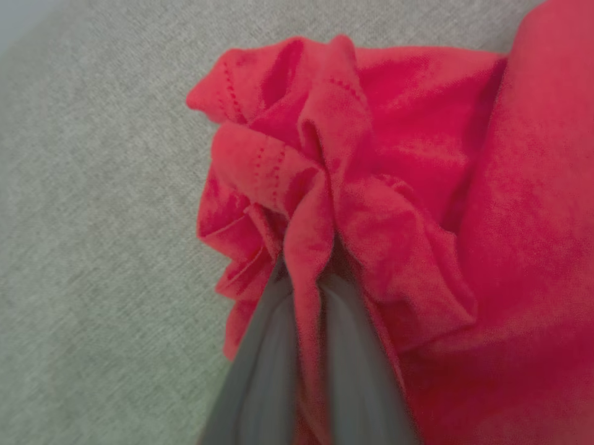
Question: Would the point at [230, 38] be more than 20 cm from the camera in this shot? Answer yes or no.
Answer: no

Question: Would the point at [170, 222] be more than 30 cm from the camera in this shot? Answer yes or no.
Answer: no

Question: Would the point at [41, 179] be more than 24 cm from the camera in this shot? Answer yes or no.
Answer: no

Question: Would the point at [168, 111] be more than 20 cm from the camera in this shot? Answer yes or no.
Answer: no

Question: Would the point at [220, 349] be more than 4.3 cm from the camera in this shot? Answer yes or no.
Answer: yes

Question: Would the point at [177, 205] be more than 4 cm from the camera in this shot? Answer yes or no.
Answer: yes

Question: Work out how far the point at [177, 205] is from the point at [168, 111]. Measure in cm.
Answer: 3.7

